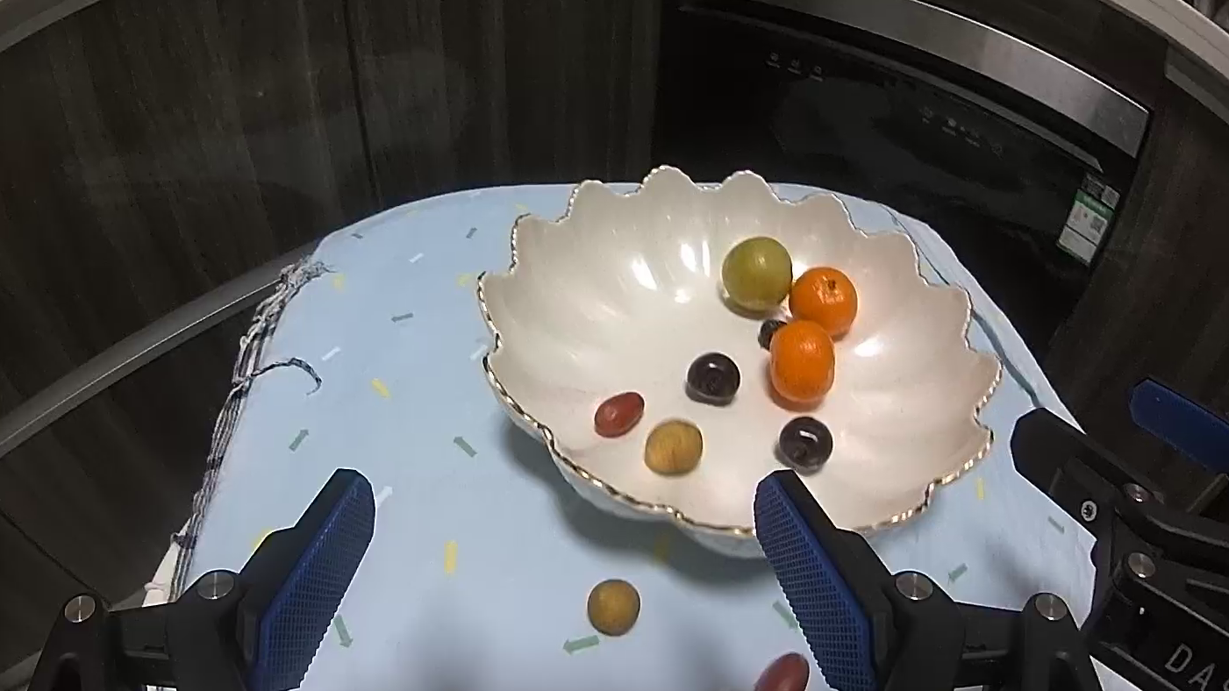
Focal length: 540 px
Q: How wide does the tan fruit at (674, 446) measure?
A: 2.8 cm
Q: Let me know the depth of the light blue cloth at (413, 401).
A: 29.9 cm
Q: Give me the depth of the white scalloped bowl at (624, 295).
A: 35.4 cm
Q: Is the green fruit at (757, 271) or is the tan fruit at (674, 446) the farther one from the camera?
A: the green fruit
